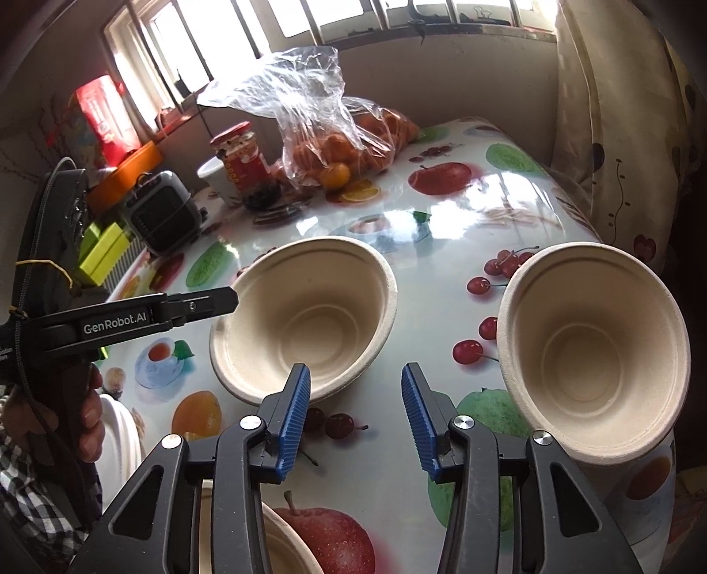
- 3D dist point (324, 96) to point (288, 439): 17 inches
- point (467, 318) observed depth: 7 inches
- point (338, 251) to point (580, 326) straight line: 7 inches
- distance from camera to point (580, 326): 5 inches
